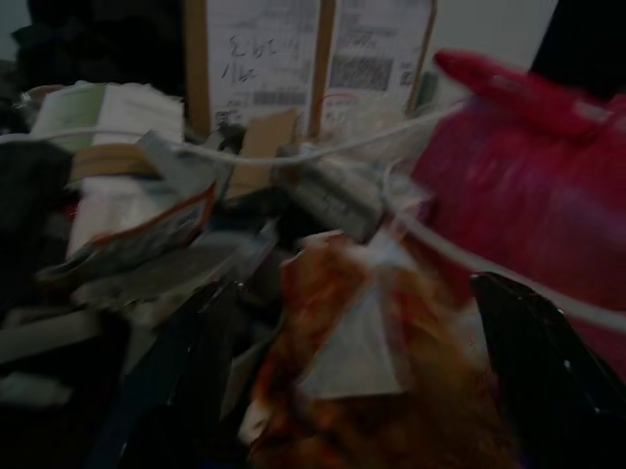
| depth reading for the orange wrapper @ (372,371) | 10.9 cm |
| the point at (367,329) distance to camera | 11.1 cm |
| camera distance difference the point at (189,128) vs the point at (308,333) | 24.8 cm |
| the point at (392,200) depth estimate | 21.2 cm |
